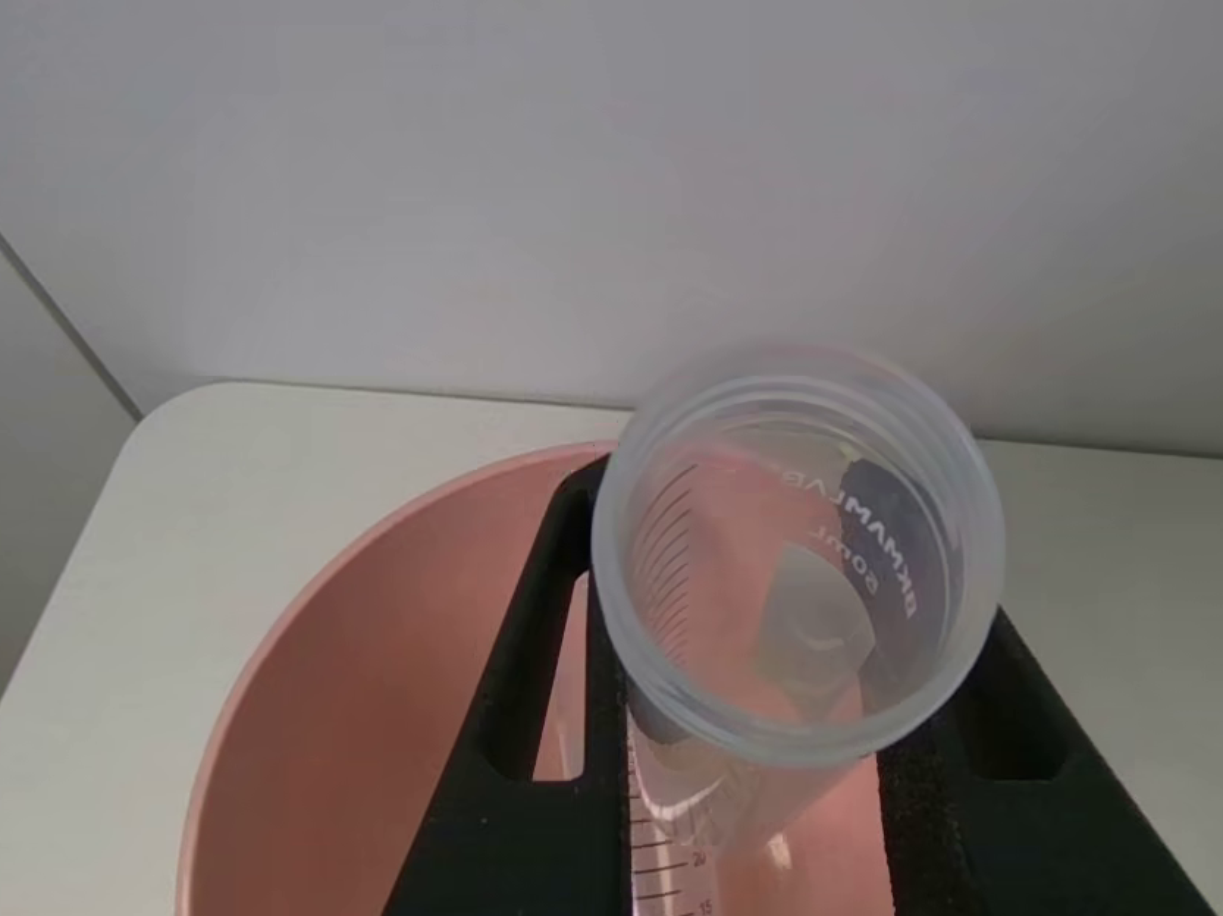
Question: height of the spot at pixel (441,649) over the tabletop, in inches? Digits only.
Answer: 1.6

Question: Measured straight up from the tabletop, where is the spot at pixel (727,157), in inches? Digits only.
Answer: 3.7

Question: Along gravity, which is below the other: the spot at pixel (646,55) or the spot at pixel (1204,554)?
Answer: spot at pixel (1204,554)

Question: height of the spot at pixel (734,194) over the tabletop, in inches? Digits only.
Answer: 3.3

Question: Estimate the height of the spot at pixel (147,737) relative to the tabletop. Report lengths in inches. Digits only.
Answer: 0.0

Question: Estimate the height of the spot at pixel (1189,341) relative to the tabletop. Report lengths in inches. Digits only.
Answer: 1.8

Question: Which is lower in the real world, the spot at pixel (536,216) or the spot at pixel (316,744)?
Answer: spot at pixel (316,744)

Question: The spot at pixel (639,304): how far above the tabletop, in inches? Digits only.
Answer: 1.8

